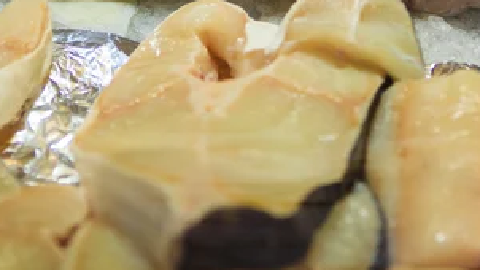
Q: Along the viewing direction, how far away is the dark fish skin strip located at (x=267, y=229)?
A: 573 mm
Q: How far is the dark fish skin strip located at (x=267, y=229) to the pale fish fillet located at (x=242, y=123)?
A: 72 mm
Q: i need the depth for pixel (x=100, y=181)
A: 602 mm
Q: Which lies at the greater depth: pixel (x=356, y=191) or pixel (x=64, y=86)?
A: pixel (x=64, y=86)
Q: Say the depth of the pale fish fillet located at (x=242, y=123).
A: 620 mm
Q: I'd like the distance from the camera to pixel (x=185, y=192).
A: 578 mm
